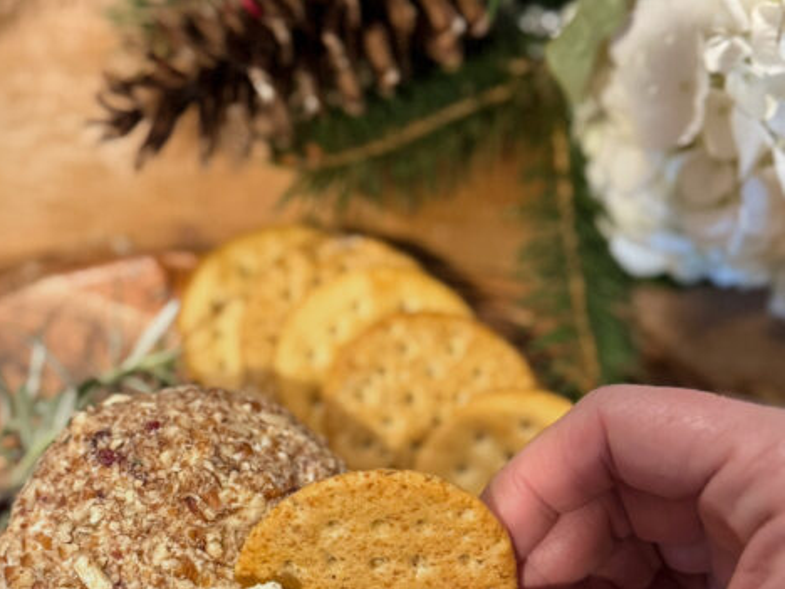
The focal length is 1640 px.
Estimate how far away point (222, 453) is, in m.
0.377
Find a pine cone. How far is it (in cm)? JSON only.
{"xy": [299, 39], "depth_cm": 48.0}
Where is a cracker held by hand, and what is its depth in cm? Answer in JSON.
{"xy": [383, 569], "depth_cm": 37.0}
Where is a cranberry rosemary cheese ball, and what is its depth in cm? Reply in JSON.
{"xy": [161, 588], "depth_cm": 36.4}
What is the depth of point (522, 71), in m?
0.514
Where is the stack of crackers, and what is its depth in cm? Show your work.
Position in the image: (364, 353)
Endpoints: (195, 274), (535, 432)
Size in pixels = √((535 − 195)² + (432 − 274)²) = 375 px
Actual size ≈ 10.7 cm
Distance = focal length × actual size / size in pixels = 1640 × 10.7 / 375 = 46.8 cm
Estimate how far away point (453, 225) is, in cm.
54.4
